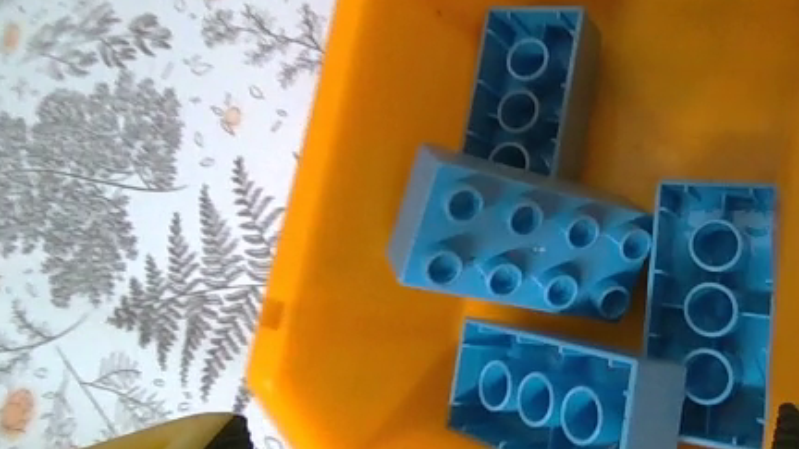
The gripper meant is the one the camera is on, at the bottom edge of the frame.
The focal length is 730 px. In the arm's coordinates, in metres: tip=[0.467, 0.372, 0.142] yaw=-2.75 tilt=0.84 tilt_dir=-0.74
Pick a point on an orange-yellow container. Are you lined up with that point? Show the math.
Orange-yellow container: at (324, 187)
Spot straight below the gripper: (659, 420)
Offset right in the picture: about -0.065 m
Offset up in the picture: about 0.053 m
Picture right, in the arm's axes = (cos(yaw), sin(yaw)) = (cos(-2.75), sin(-2.75)) = (-0.924, -0.382)
Picture up, in the arm's axes = (-sin(yaw), cos(yaw)) = (0.382, -0.924)
Move = offset right * picture right + offset up * picture up = -0.065 * (-0.924, -0.382) + 0.053 * (0.382, -0.924) = (0.080, -0.024) m
New position = tip + move = (0.467, 0.372) + (0.080, -0.024) = (0.547, 0.348) m
Length of the move = sqrt(0.080^2 + (-0.024)^2) = 0.084 m
Lined up (within 0.02 m)? 0.084 >= 0.02, so no
